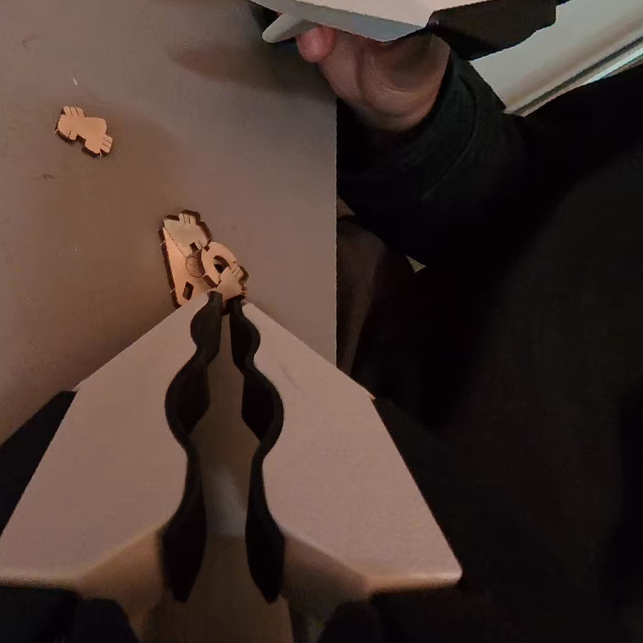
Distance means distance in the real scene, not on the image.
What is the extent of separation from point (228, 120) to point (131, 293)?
9.7cm

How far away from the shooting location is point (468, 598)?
6.5cm

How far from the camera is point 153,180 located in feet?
0.540

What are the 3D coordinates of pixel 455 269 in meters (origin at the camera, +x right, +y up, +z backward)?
(0.077, 0.031, -0.325)

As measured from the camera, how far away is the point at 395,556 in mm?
68

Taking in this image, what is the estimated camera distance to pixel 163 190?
0.547 ft

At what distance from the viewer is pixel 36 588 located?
2.20 inches

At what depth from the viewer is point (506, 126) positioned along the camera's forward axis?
0.358m

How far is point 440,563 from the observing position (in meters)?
0.068

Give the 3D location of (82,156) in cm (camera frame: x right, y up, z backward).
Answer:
(-7.4, 5.1, -14.5)

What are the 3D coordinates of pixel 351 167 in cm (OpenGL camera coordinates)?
(1.4, 9.1, -30.9)

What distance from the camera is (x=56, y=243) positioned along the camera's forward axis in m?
0.130

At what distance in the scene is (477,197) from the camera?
13.66 inches
